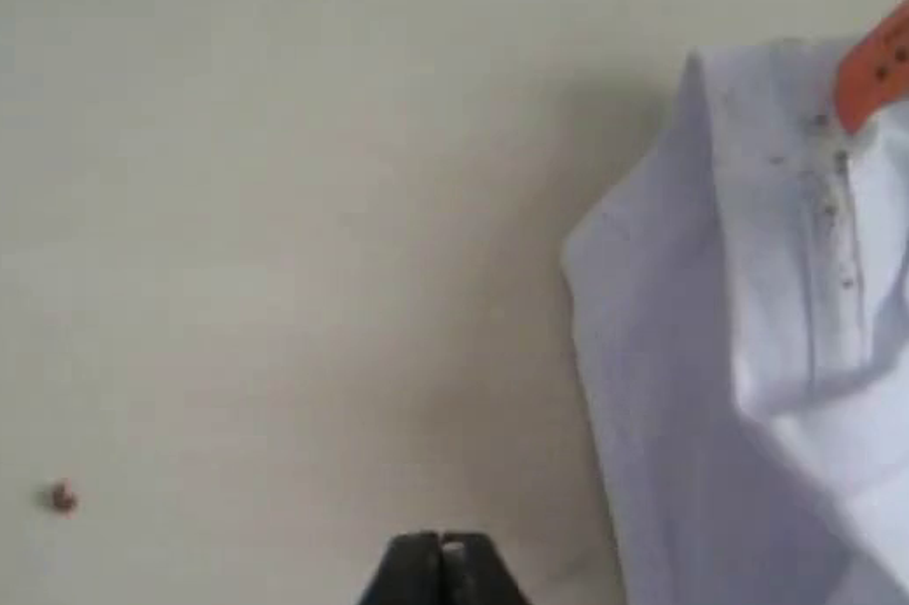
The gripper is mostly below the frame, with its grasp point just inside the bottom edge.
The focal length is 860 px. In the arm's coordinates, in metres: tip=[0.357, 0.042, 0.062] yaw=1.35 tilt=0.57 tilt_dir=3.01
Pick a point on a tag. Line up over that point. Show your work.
Tag: at (906, 42)
Spot straight below the gripper: (458, 578)
Error right in the image ≈ 0.114 m
Error up in the image ≈ 0.133 m
Image right, in the arm's axes = (cos(yaw), sin(yaw)) = (cos(1.35), sin(1.35)) = (0.219, 0.976)
Image up, in the arm's axes = (-sin(yaw), cos(yaw)) = (-0.976, 0.219)
Move = error right × image right + error up × image up = 0.114 × (0.219, 0.976) + 0.133 × (-0.976, 0.219) = (-0.105, 0.140) m
Target = tip + move = (0.357, 0.042) + (-0.105, 0.140) = (0.252, 0.182) m
Length of the move = √((-0.105)² + 0.140²) = 0.175 m
Lined up to begin with (within 0.02 m)? 0.175 ≥ 0.02, so no
